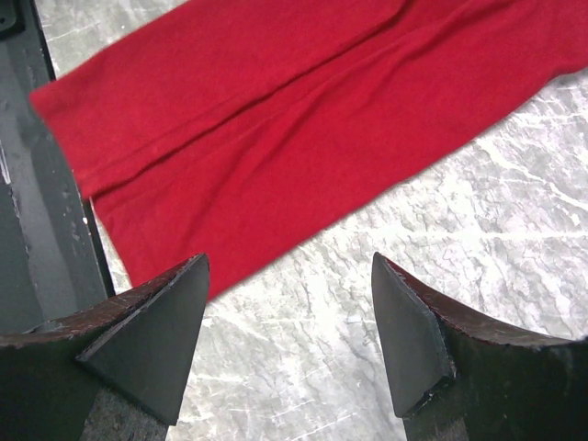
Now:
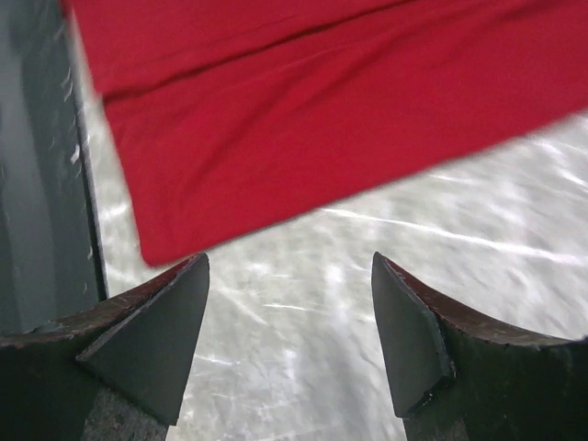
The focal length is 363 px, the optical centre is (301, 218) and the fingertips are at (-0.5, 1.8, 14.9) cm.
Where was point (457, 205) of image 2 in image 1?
[412, 206]
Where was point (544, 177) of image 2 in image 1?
[483, 169]
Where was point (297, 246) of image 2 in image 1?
[280, 267]
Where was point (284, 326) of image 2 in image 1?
[281, 338]
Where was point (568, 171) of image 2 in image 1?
[502, 159]
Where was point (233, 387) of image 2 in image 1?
[246, 400]
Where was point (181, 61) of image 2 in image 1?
[150, 152]
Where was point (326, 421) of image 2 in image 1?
[332, 417]
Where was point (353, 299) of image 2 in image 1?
[336, 303]
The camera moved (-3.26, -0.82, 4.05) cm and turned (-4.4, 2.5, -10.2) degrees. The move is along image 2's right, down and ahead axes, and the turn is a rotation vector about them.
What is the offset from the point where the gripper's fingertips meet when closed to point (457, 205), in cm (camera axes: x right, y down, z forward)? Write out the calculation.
Match in image 1: (412, 206)
Lens distortion: small
Without the rotation = (412, 206) rotated by (4.4, -2.5, 10.2) degrees = (398, 197)
Parallax in x = 398 - 457 = -59 px
Pixels from centre = 398 - 301 = 97 px
Depth = (focal length * move right - pixels from centre * move ahead) / parallax = (363 * (-3.26) - 97 * 4.05) / (-59) = (-1183.38 - 392.85) / (-59) = -1576.23 / (-59) = 26.7 cm
Right of the camera: about 11.6 cm
Down from the camera: about -1.0 cm
From the fingertips = (right, down, depth) - fingertips = (11.6, -1.0, 26.7) - (-0.5, 1.8, 14.9) = (12.1, -2.8, 11.8) cm
Between the fingers? no
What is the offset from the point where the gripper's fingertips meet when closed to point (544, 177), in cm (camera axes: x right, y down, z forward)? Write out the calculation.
Match in image 1: (483, 169)
Lens distortion: small
Without the rotation = (483, 169) rotated by (4.4, -2.5, 10.2) degrees = (473, 173)
Parallax in x = 473 - 544 = -71 px
Pixels from centre = 473 - 301 = 172 px
Depth = (focal length * move right - pixels from centre * move ahead) / parallax = (363 * (-3.26) - 172 * 4.05) / (-71) = (-1183.38 - 696.6) / (-71) = -1879.98 / (-71) = 26.5 cm
Right of the camera: about 18.0 cm
Down from the camera: about -3.0 cm
From the fingertips = (right, down, depth) - fingertips = (18.0, -3.0, 26.5) - (-0.5, 1.8, 14.9) = (18.5, -4.8, 11.6) cm
Between the fingers? no
